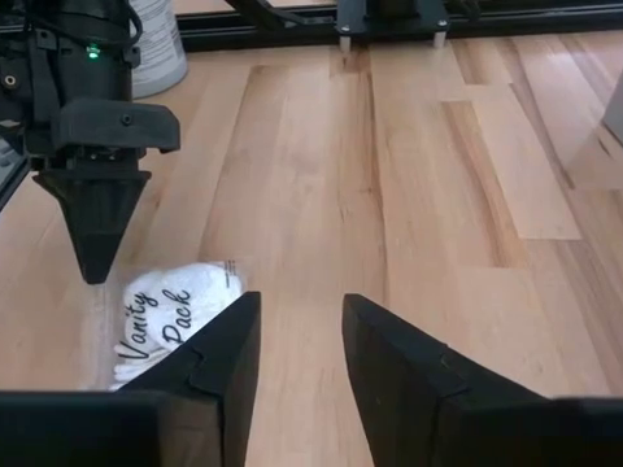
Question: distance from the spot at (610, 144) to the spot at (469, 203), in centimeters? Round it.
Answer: 14cm

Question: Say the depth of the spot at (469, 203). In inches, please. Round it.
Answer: 13in

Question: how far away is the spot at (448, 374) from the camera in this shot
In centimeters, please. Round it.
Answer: 7cm

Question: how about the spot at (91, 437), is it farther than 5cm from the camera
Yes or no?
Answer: no

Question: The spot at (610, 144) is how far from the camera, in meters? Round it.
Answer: 0.37m

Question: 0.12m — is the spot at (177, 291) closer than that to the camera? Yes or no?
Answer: no

